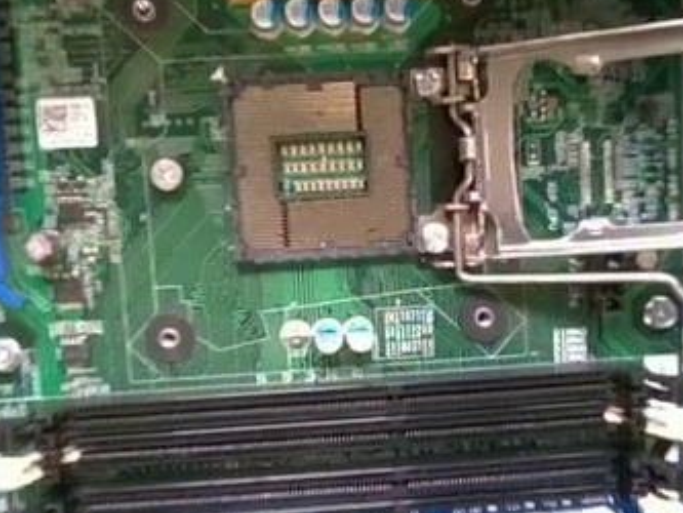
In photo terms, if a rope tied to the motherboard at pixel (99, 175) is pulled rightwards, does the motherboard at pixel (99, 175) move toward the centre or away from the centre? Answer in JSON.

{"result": "toward the centre"}

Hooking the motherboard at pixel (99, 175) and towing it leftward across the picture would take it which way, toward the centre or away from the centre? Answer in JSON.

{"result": "away from the centre"}

